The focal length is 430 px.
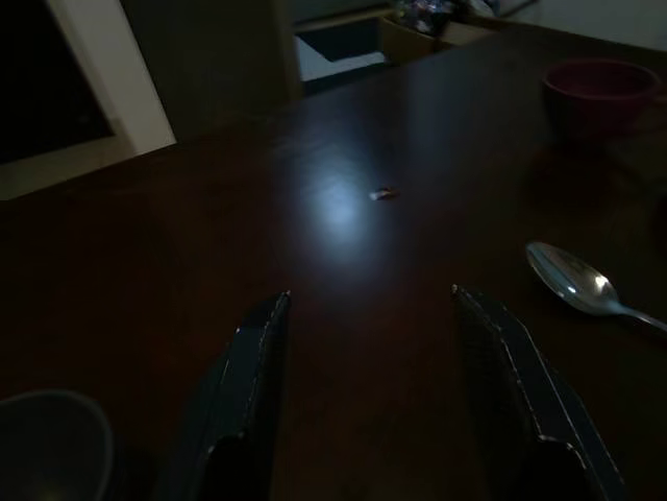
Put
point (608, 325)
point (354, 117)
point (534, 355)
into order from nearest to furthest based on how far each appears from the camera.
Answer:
point (534, 355) < point (608, 325) < point (354, 117)

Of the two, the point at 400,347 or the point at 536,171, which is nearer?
the point at 400,347

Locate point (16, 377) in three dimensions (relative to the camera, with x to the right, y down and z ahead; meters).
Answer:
(-0.220, 0.088, 0.294)

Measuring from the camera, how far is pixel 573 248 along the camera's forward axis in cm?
33.2

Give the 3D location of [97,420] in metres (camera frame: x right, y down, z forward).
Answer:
(-0.112, 0.080, 0.201)

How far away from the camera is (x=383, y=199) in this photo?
405 mm

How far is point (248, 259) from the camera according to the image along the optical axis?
1.180ft

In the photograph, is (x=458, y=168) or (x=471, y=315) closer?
(x=471, y=315)

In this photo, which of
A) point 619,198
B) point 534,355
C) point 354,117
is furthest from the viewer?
point 354,117

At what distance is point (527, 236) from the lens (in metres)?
0.348

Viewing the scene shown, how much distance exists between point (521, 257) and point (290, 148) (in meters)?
0.281

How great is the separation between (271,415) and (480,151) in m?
0.430

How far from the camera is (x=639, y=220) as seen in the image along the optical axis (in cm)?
35.0

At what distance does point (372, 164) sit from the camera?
1.489 ft

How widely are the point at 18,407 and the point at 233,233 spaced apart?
0.695ft

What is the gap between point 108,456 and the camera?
185 millimetres

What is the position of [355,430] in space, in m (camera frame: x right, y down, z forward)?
(0.011, 0.102, 0.240)

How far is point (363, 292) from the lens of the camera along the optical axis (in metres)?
0.319

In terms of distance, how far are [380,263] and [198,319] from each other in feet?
0.478

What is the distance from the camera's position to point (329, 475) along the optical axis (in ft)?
0.735

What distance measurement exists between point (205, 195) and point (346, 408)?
0.276m

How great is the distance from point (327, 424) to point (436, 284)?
0.132 meters

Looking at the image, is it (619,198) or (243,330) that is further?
(619,198)
